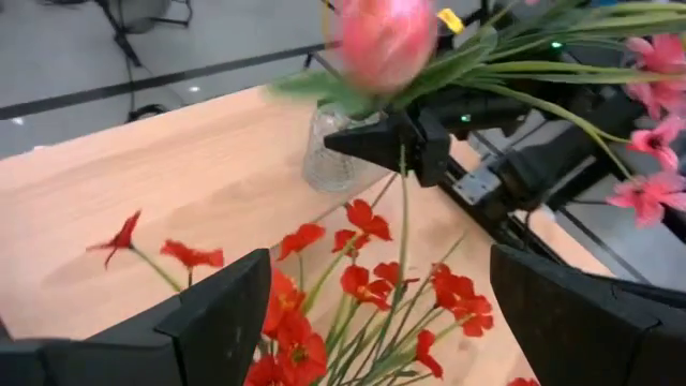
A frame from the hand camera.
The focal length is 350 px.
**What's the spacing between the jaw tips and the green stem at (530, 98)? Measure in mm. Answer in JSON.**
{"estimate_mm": 280}

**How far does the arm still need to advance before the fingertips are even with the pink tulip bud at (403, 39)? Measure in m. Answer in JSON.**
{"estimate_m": 0.146}

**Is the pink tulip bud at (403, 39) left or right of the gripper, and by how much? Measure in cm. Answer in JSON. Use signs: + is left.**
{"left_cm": -2.6}

